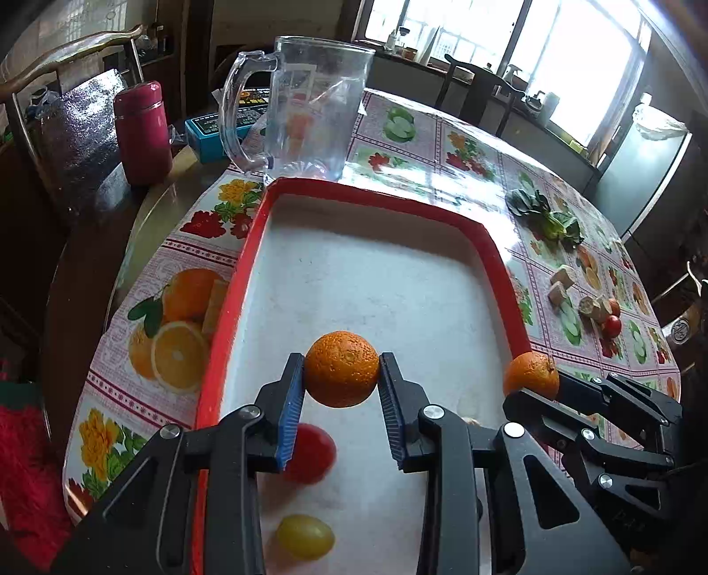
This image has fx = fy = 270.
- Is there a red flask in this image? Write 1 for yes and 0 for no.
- 1
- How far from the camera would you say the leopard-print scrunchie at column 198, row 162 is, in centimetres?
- I can't answer that: there isn't a leopard-print scrunchie in the photo.
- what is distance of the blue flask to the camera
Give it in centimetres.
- I can't tell, because I don't see any blue flask.
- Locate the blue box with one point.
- column 208, row 132
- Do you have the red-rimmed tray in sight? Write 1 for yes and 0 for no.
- 1
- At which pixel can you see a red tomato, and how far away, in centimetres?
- column 313, row 453, 10.7cm
